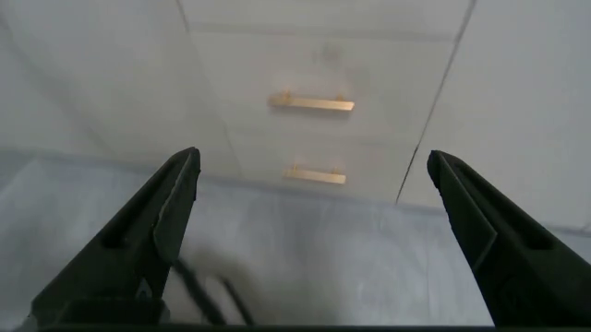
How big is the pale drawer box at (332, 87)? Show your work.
Actual size ~ 38.4 cm
Endpoints: (210, 83), (435, 92)
Apparent size = sqrt((435 - 210)**2 + (92 - 83)**2) = 225 px
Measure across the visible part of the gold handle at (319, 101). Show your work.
Actual size ~ 15.4 cm
Endpoints: (269, 98), (353, 104)
Apparent size = sqrt((353 - 269)**2 + (104 - 98)**2) = 84 px
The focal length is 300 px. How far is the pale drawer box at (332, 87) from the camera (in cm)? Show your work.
Distance = focal length * actual size / apparent size = 300 * 38.4 / 225 = 51.2 cm
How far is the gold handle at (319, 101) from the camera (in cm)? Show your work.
Distance = focal length * actual size / apparent size = 300 * 15.4 / 84 = 55.0 cm
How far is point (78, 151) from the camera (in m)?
0.870
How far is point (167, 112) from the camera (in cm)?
64.6
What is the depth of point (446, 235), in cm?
77.8
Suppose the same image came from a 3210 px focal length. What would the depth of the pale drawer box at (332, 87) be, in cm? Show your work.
Distance = focal length * actual size / apparent size = 3210 * 38.4 / 225 = 547.8 cm
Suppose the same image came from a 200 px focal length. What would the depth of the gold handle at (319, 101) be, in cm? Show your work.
Distance = focal length * actual size / apparent size = 200 * 15.4 / 84 = 36.7 cm
